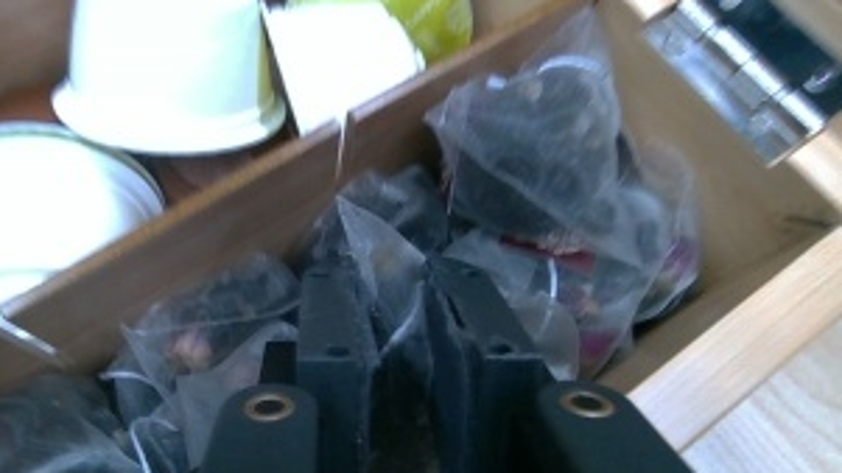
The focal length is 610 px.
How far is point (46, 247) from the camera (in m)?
0.118
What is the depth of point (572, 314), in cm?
12.0
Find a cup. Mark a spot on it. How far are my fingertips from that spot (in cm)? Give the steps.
Where the fingertips would meet: pixel (385, 309), depth ≈ 11.2 cm
Cup: pixel (166, 90), depth ≈ 12.3 cm
Forward = object depth − fingertip depth = 12.3 − 11.2 = 1.1 cm
Right of the fingertips ≈ -4.3 cm
Down from the fingertips ≈ -4.4 cm
Distance = √(forward² + right² + down²) = √(1.1² + (-4.3)² + (-4.4)²) = 6.2 cm
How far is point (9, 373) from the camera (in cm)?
11.1
